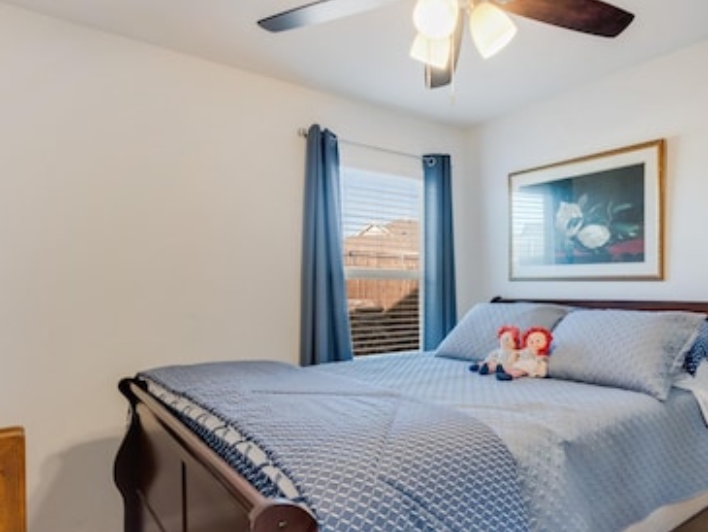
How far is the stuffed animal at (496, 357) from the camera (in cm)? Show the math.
Edge pixels: (518, 327), (480, 374)
Real size ~ 29.3 cm
Apparent size = sqrt((518 - 480)**2 + (374 - 327)**2) = 60 px
Focal length ~ 500 px
Distance from the camera = focal length * real size / apparent size = 500 * 29.3 / 60 = 244.2 cm
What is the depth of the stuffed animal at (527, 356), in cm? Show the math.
Edge pixels: (495, 372), (548, 372)
Real size ~ 24.6 cm
Apparent size = 548 - 495 = 53 px
Distance from the camera = focal length * real size / apparent size = 500 * 24.6 / 53 = 232.1 cm
